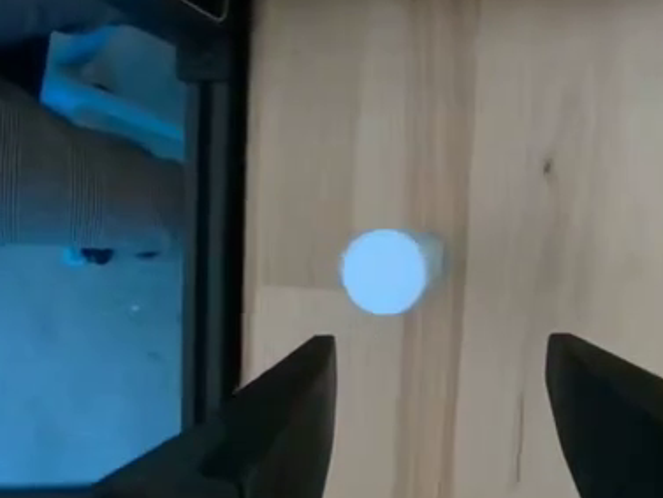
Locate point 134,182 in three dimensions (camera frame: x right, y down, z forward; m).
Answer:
(-0.207, -0.071, 0.635)

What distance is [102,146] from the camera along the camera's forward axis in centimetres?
62.6

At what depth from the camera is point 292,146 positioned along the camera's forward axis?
9.71 inches

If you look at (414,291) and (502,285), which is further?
(502,285)

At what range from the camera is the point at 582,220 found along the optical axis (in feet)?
0.679

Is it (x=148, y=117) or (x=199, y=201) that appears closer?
(x=199, y=201)

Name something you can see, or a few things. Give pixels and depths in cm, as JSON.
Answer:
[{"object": "white-capped bottle", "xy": [387, 271], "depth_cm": 16.9}, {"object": "black frame bar", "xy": [218, 212], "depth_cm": 25.4}]

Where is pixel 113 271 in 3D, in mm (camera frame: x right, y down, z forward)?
(-413, 44, 1144)

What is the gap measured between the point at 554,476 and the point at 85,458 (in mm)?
1188

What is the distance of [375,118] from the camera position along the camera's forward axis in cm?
23.3

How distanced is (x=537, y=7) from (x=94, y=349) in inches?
44.88

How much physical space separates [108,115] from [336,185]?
73.1 centimetres

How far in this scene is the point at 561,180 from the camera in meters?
0.209

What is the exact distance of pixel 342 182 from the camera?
0.786 feet

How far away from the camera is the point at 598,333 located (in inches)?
8.16

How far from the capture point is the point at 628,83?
0.198 meters

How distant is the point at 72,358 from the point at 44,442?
0.200m

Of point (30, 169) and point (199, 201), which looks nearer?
point (199, 201)
